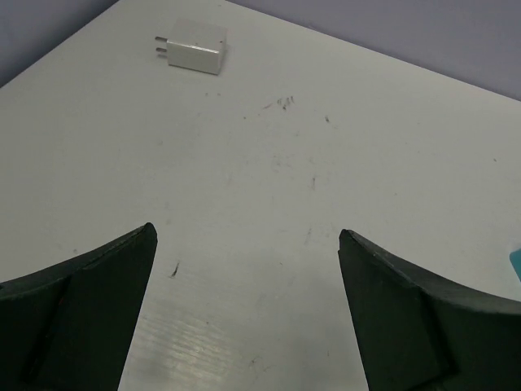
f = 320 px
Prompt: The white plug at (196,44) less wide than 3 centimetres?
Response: No.

